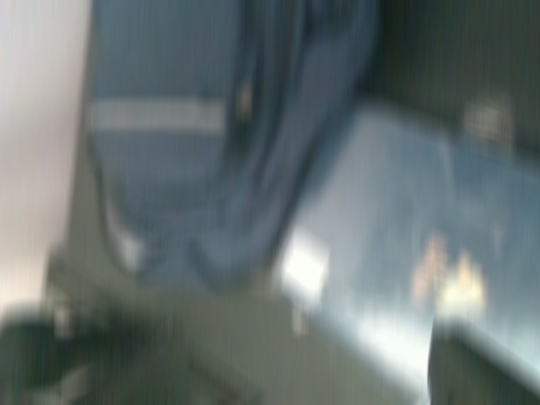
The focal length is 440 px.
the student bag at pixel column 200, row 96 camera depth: 31.9cm
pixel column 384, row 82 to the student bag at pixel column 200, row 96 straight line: 13.1cm
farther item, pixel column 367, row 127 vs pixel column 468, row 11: pixel column 367, row 127
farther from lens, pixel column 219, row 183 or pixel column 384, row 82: pixel column 219, row 183
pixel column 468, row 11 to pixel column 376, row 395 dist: 24.1cm
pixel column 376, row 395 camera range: 27.8cm
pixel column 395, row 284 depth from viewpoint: 26.0cm
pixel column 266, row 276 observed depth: 36.1cm
